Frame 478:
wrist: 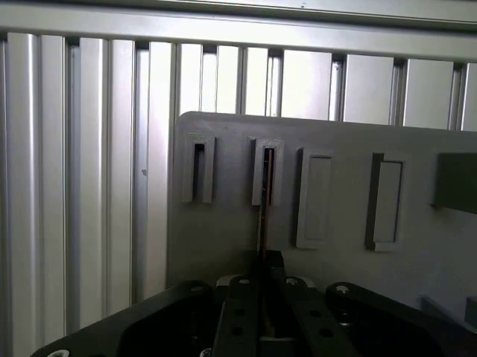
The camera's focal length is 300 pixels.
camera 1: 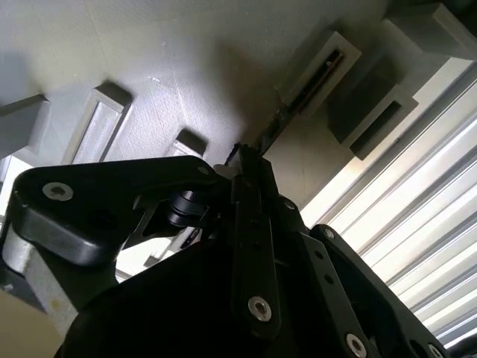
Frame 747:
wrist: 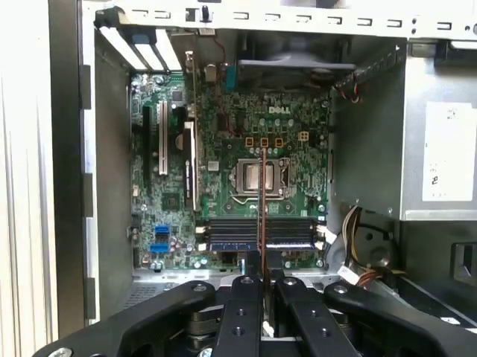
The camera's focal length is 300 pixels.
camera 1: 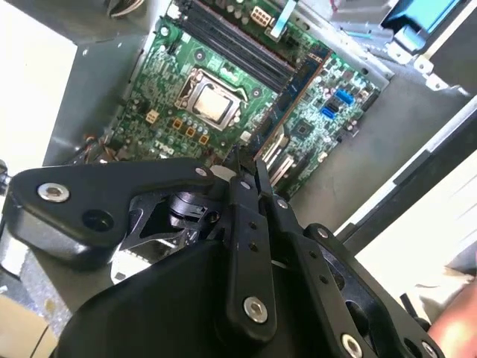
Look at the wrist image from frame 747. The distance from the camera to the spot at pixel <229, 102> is 36.3 cm.
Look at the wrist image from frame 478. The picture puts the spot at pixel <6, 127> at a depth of 17.1 cm.
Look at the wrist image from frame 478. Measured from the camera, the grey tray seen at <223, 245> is 17.5 cm away.
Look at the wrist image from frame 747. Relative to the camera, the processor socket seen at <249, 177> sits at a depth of 36.6 cm.
